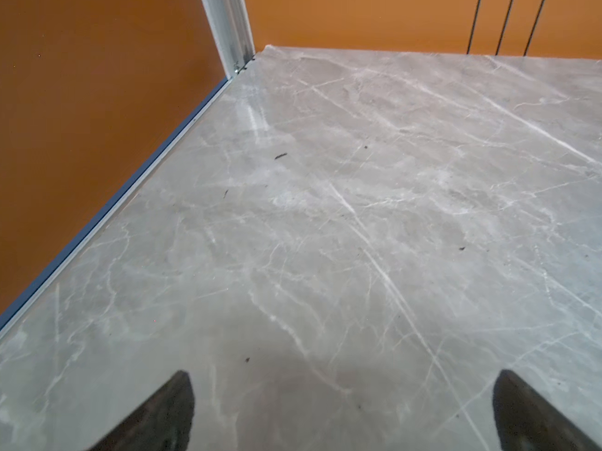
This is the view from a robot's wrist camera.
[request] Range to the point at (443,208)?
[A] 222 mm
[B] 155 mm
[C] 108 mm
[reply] [A] 222 mm
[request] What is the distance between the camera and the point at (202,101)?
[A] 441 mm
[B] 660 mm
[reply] [A] 441 mm
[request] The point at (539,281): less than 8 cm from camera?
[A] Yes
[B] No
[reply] [B] No
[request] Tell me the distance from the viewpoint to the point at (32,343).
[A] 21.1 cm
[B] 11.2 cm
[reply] [A] 21.1 cm
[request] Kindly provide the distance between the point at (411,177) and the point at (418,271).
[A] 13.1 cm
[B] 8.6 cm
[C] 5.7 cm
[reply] [B] 8.6 cm
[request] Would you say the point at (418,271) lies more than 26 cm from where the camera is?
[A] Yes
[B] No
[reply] [B] No
